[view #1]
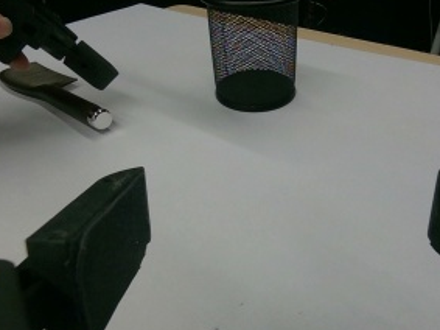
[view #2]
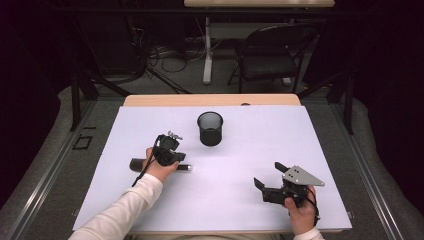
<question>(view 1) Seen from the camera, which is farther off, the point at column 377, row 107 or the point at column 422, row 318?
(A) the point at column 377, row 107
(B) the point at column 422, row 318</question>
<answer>(A)</answer>
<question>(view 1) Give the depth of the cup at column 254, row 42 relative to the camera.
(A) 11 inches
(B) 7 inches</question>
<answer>(A)</answer>
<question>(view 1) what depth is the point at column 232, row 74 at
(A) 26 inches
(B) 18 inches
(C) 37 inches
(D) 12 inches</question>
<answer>(D)</answer>
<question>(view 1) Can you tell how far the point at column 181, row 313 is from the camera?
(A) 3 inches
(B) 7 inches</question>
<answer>(B)</answer>
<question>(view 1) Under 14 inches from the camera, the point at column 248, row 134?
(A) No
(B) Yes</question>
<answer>(B)</answer>
